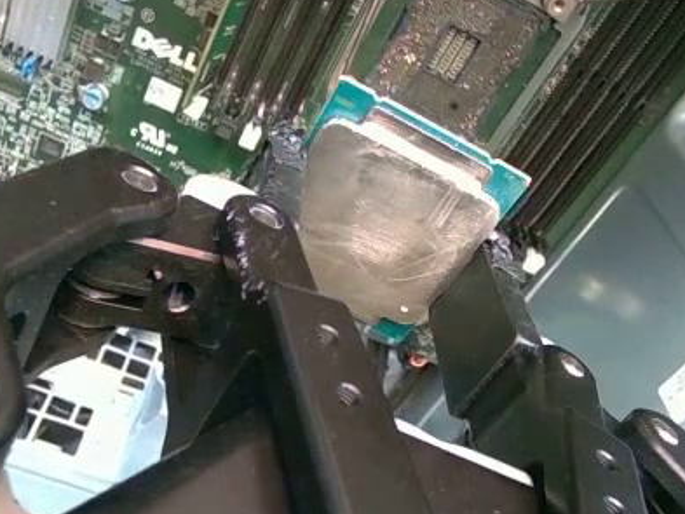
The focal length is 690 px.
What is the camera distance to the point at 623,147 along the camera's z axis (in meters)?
0.291

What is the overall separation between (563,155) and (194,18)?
16.0cm

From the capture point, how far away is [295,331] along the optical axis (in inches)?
3.28

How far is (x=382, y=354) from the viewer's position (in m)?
0.372

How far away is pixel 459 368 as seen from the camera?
0.137m

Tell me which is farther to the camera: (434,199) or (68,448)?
(68,448)

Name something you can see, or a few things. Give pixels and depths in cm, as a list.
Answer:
- cpu (396,208): 14.3 cm

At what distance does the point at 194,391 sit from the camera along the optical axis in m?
0.102

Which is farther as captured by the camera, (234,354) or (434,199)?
(434,199)

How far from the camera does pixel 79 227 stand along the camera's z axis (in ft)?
0.283

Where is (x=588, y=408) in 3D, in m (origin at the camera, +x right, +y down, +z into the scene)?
(0.039, 0.024, 0.109)

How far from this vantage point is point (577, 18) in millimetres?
260

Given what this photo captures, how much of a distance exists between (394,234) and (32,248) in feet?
0.270

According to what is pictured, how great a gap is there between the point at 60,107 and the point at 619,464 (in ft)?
0.853

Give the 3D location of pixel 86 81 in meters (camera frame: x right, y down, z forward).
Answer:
(-0.103, -0.071, 0.277)

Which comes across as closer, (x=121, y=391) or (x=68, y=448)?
(x=68, y=448)

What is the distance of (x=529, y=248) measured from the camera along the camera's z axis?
0.308 metres

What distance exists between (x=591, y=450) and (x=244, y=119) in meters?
0.210
